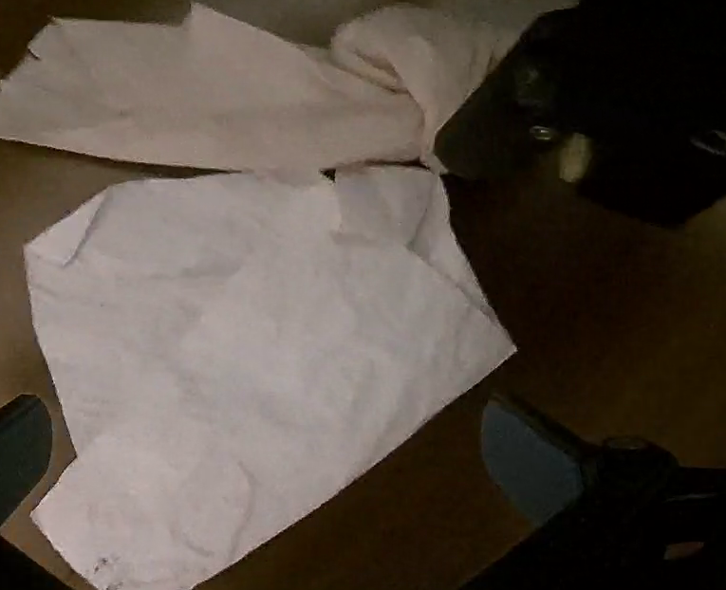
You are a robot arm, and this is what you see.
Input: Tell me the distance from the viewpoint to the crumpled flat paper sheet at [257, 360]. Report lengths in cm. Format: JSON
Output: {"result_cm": 17.8}
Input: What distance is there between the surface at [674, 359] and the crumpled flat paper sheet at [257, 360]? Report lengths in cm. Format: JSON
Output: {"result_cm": 13.9}
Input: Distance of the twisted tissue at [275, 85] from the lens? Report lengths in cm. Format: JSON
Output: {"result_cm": 17.7}
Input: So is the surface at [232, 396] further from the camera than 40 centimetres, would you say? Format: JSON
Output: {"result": false}
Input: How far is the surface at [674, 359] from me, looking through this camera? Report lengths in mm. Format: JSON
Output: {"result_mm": 223}
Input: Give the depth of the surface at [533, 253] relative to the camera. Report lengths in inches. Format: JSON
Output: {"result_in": 8.1}
